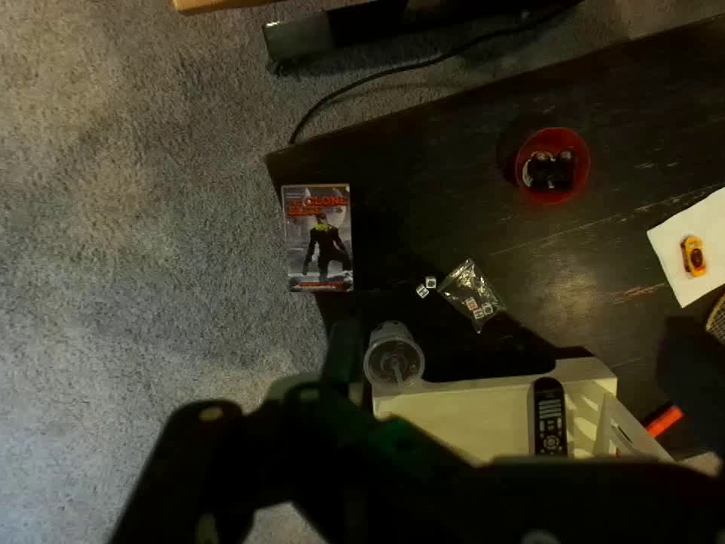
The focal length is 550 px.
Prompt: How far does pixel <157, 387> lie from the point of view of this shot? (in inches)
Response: 55.9in

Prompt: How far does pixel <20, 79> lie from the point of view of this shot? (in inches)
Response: 48.5in

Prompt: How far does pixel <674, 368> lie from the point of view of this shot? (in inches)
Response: 5.7in

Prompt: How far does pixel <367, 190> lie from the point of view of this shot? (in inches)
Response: 35.9in

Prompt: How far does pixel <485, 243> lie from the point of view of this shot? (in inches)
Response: 36.6in

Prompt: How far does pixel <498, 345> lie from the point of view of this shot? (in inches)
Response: 38.5in

